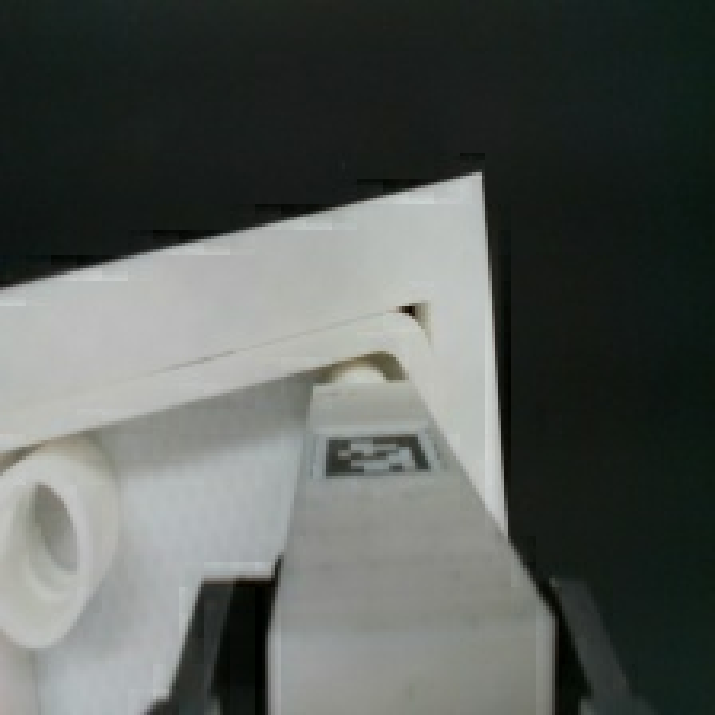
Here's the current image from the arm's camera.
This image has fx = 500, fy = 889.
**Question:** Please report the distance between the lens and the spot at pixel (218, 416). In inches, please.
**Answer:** 7 in

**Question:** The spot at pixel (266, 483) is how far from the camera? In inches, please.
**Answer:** 7 in

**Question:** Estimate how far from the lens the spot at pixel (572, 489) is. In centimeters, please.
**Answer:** 20 cm

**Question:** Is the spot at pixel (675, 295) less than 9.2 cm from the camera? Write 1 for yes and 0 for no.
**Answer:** 0

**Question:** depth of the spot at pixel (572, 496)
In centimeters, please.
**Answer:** 20 cm

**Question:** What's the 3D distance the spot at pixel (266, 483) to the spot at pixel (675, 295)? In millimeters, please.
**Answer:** 165 mm

